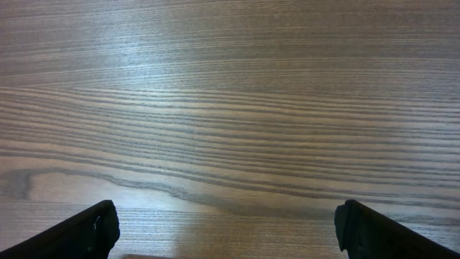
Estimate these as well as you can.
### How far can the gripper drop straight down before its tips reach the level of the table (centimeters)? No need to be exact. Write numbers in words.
Eighteen centimetres

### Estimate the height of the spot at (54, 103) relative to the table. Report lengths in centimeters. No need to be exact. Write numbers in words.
Zero centimetres

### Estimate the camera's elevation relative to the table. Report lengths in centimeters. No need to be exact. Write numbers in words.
Twenty-eight centimetres

